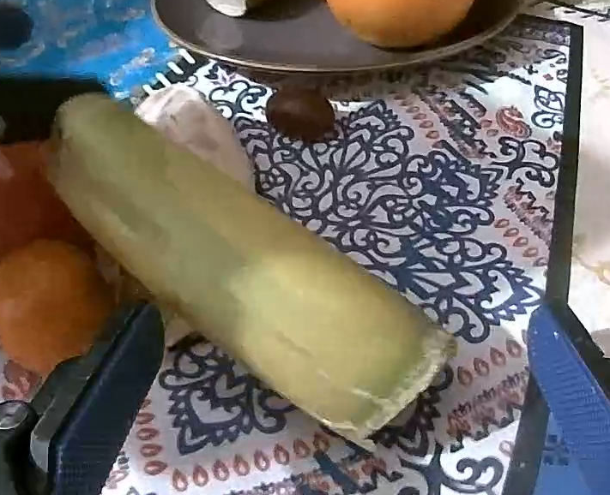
- What is the true 3D distance from the spot at (200, 414) to the spot at (495, 463) (metres)? Digits only.
= 0.07
- distance camera the spot at (276, 445)
Measure in metres. Digits only.
= 0.12
- How far is the spot at (407, 168) from the spot at (6, 7) (metres)? Digits only.
= 0.17
- Tell me the distance from the viewpoint to the spot at (6, 7). Measure in metres. Digits only.
= 0.17
